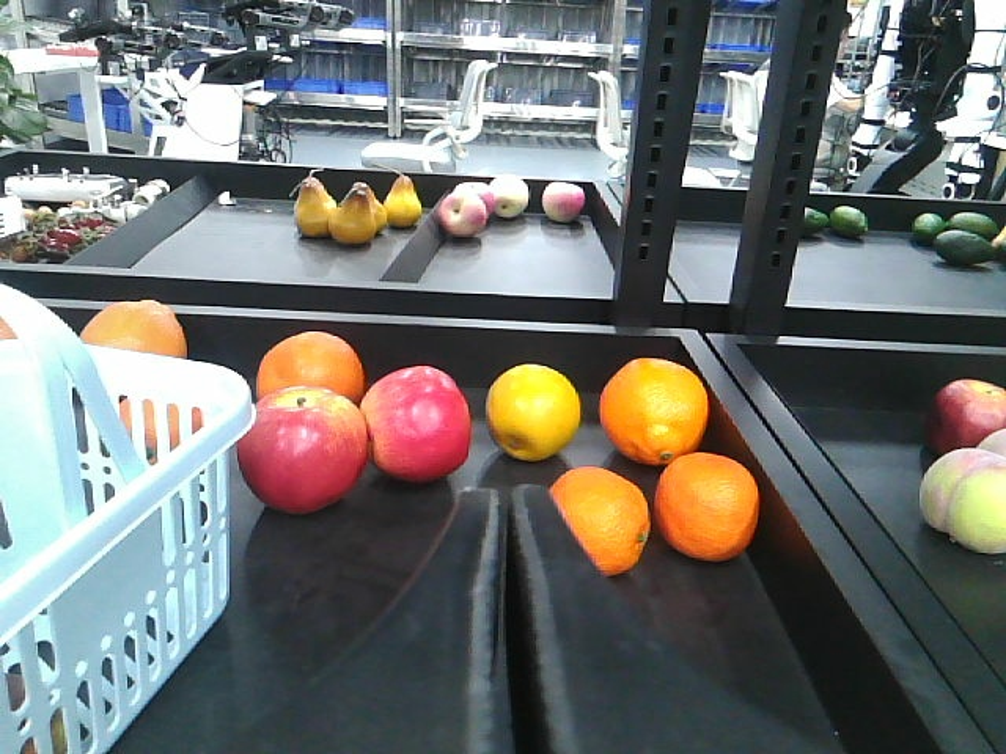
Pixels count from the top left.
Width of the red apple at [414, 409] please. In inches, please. 3.1
